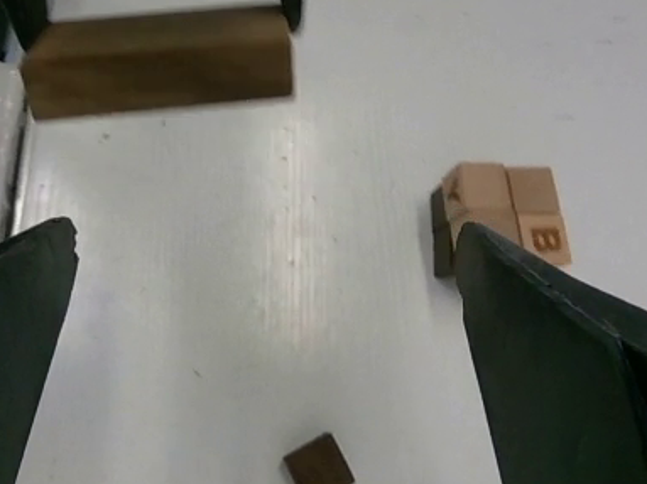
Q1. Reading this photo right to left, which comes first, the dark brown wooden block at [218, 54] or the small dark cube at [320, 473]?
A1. the small dark cube

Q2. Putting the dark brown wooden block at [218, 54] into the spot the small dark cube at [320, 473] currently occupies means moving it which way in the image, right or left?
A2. right

